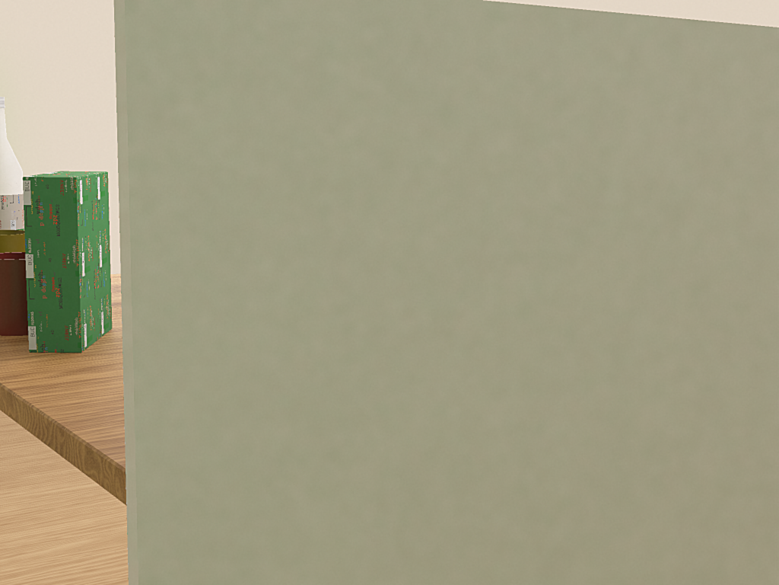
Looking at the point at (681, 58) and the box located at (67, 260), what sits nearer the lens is the point at (681, 58).
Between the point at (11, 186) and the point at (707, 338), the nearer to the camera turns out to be the point at (707, 338).
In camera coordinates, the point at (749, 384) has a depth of 121cm.
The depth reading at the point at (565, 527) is 108cm.
